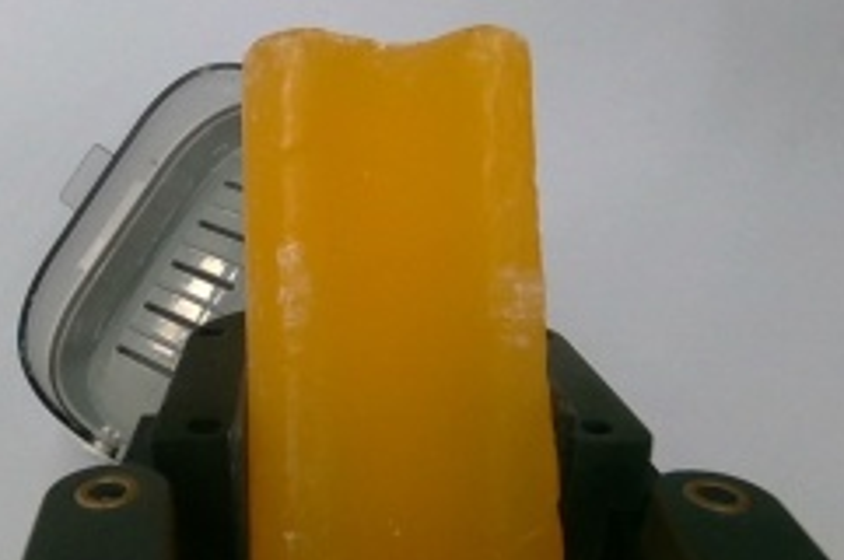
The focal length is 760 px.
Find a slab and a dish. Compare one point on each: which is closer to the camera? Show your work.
Slab: at (400, 435), depth ≈ 8.0 cm
Dish: at (124, 299), depth ≈ 24.3 cm
Depths: 8.0 < 24.3
Closer: slab
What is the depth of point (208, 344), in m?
0.106
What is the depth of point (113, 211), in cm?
23.3
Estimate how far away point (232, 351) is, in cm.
10.2
